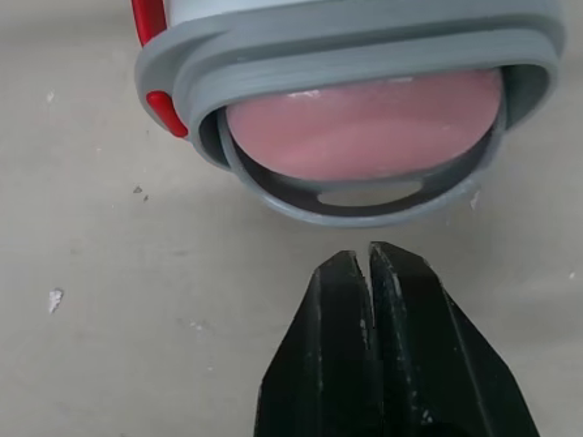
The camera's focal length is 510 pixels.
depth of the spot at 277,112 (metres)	0.088
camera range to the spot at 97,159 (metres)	0.141
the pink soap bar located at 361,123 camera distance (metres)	0.086
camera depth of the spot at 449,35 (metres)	0.081
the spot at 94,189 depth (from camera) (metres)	0.141
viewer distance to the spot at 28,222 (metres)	0.141
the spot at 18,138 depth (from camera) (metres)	0.142
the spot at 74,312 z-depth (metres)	0.140
